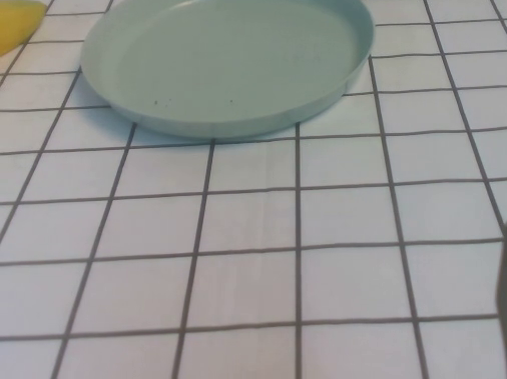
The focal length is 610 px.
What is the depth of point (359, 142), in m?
0.357
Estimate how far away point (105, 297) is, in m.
0.282
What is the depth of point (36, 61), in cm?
42.8
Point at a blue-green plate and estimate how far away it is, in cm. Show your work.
Pixel: (226, 45)
Endpoints: (81, 68), (373, 41)
Span in the image = √((373 - 81)² + (68 - 41)²) = 293 px
Actual span ≈ 19.0 cm
Depth = focal length · actual span / span in the image = 610 · 19.0 / 293 = 39.6 cm
